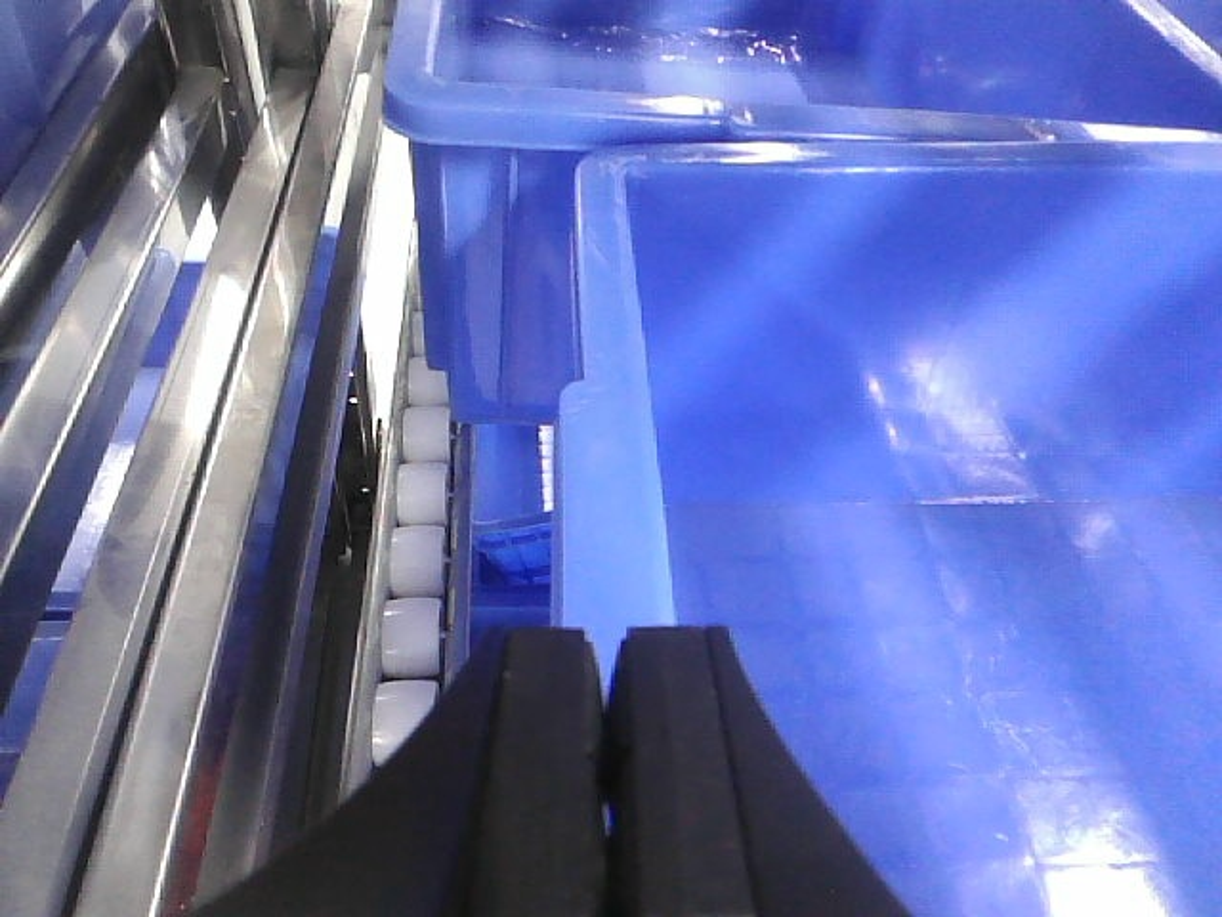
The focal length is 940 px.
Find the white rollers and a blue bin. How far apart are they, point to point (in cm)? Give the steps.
White rollers: pixel (411, 575), depth: about 40.5 cm
Blue bin: pixel (917, 480), depth: about 42.1 cm
Difference in the image plane: about 22.5 cm
Depth difference = 42.1 - 40.5 = 1.6 cm
Total distance = sqrt(difference in the image plane^2 + depth difference^2) = sqrt(22.5^2 + 1.6^2) = 22.6 cm
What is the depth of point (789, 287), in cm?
33.8
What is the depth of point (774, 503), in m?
0.421
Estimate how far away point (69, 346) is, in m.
0.457
